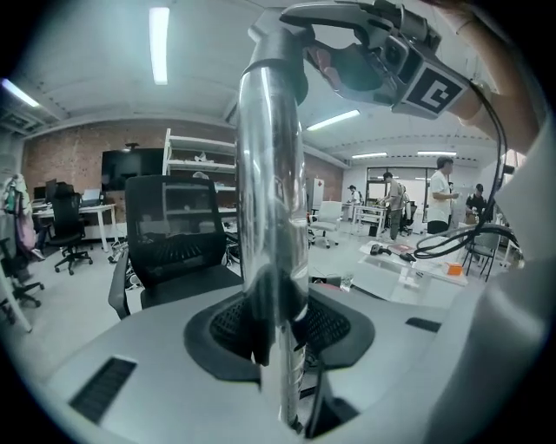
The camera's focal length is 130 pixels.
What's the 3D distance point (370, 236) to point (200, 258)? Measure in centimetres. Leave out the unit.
424
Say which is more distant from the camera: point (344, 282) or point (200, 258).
point (344, 282)
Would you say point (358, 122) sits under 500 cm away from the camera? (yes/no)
yes
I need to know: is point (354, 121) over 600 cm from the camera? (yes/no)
no
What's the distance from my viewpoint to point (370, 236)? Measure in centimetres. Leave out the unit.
344
